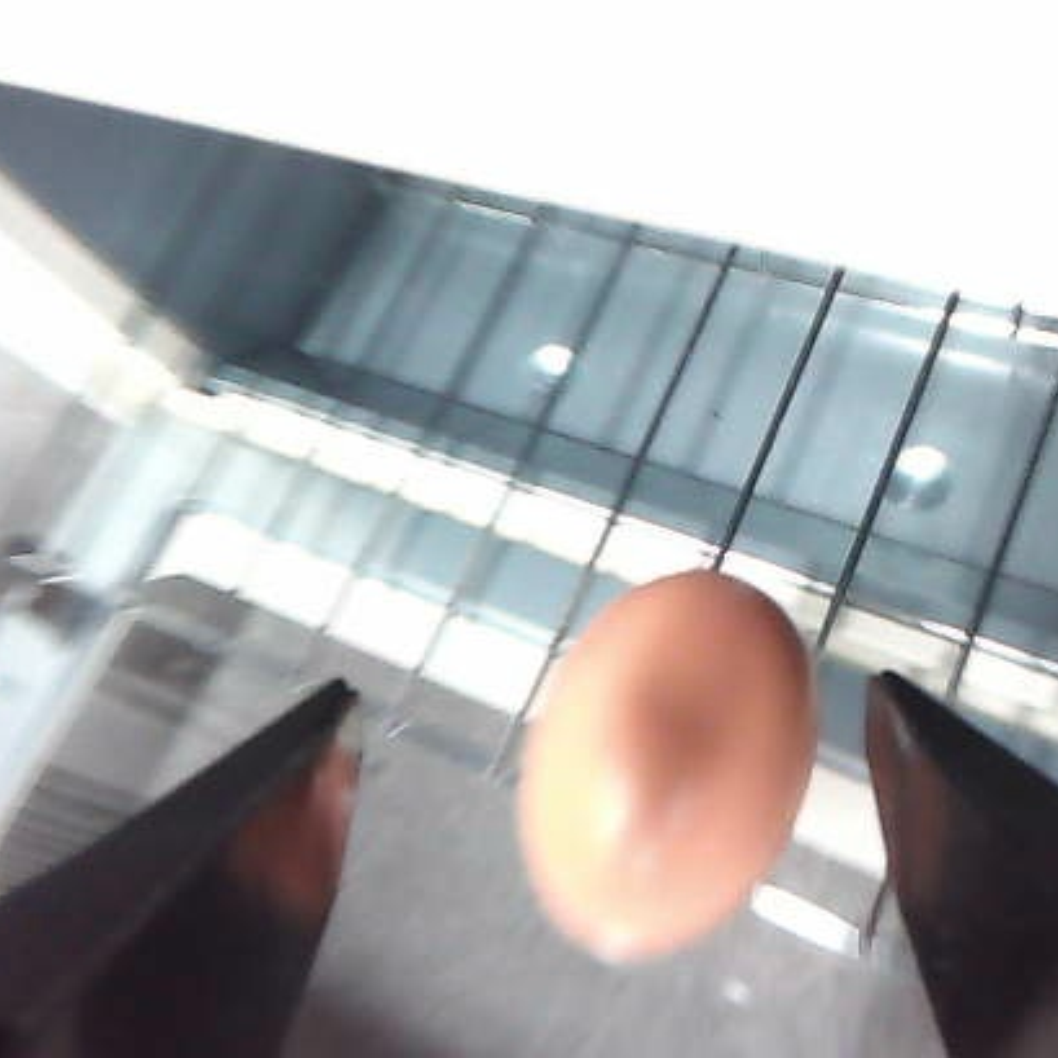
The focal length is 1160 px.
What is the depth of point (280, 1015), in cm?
10.1
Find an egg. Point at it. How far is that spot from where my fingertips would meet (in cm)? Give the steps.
Where the fingertips would meet: at (619, 713), depth ≈ 12.3 cm
Egg: at (666, 759), depth ≈ 16.0 cm
Ahead = object depth − fingertip depth = 16.0 − 12.3 = 3.7 cm
Right of the fingertips ≈ 0.7 cm
Down from the fingertips ≈ 1.5 cm
Straight-line distance = √(ahead² + right² + down²) = √(3.7² + 0.7² + 1.5²) = 4.1 cm
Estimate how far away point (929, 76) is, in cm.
8.5
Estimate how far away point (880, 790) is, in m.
0.114
